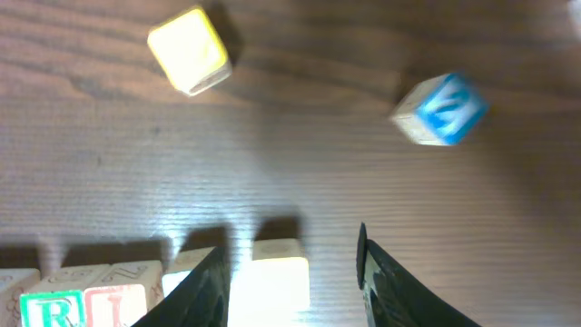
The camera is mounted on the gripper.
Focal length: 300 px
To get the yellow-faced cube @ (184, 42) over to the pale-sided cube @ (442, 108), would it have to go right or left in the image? right
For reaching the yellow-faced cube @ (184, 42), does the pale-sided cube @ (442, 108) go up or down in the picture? up
